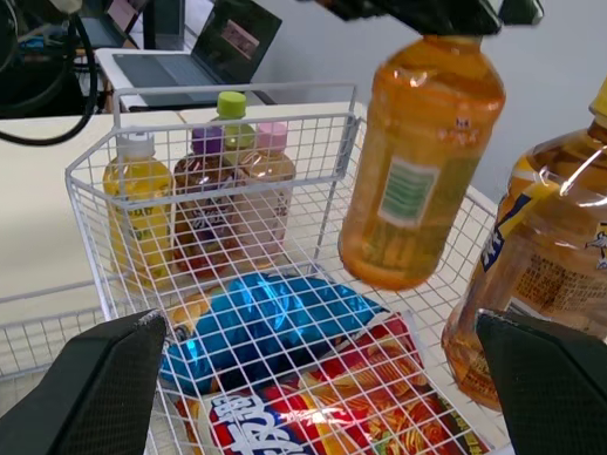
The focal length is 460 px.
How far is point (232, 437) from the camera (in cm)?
26.4
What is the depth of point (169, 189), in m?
0.372
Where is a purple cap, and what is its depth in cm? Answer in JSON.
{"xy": [207, 141], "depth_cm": 37.5}
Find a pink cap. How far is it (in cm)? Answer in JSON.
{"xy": [270, 133], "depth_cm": 39.7}
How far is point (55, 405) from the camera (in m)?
0.062
